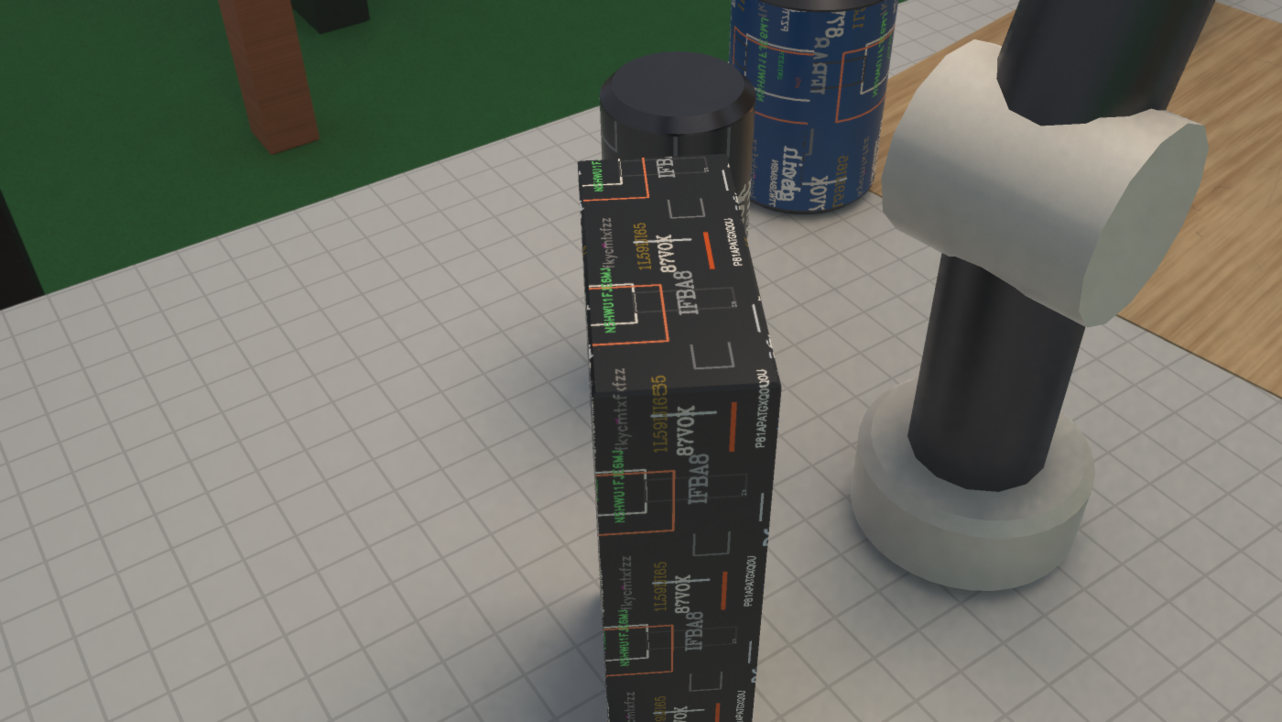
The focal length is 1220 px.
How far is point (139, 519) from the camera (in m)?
0.445
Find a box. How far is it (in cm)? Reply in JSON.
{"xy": [677, 435], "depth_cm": 24.8}
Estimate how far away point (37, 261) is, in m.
1.739
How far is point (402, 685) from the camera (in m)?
0.391
